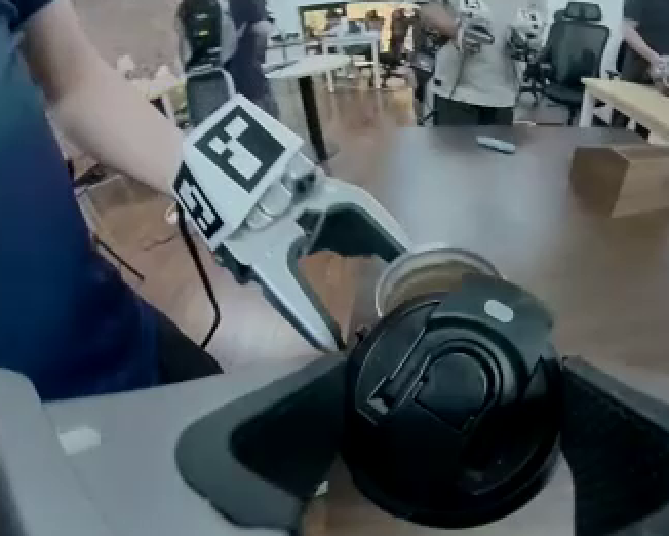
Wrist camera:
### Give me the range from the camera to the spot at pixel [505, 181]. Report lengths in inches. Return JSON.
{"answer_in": 20.4}

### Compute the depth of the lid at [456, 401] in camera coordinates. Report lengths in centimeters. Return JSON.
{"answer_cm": 10.0}

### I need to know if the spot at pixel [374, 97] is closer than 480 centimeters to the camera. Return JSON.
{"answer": true}

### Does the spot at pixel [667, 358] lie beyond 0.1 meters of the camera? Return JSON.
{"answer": true}

